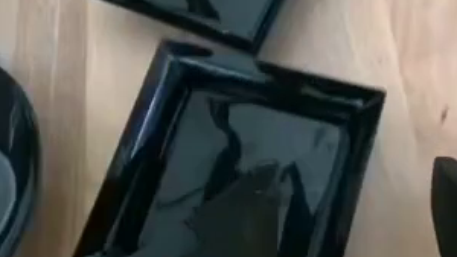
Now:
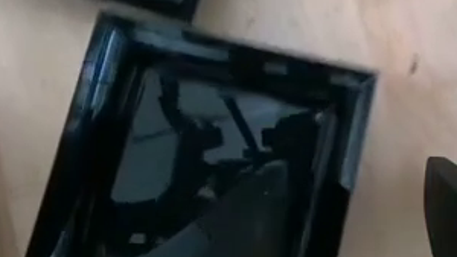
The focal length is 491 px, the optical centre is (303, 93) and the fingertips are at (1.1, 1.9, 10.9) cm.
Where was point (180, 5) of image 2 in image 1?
[251, 43]
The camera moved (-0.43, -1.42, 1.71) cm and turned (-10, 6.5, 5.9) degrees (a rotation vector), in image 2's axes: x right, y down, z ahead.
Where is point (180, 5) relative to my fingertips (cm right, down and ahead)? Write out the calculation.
In image 1: (251, 43)
Lens distortion: small
Without the rotation = (251, 43) rotated by (10, -6.5, -5.9) degrees = (181, -39)
Shift in y = -39 - 5 = -44 px
Pixels from centre = -39 - 93 = -132 px
Depth = (focal length * move down - pixels from centre * move ahead) / shift = (491 * (-1.42) - (-132) * 1.71) / (-44) = (-697.22 - (-225.72)) / (-44) = -471.5 / (-44) = 10.7 cm
Right of the camera = (x - centre x) * depth / focal length = (180 - 303) * 10.7 / 491 = -2.7 cm
Down from the camera = (y - centre y) * depth / focal length = (5 - 93) * 10.7 / 491 = -1.9 cm
Offset = (right, down, depth) - fingertips = (-2.7, -1.9, 10.7) - (1.1, 1.9, 10.9) = (-3.8, -3.8, -0.2) cm
Between the fingers? no
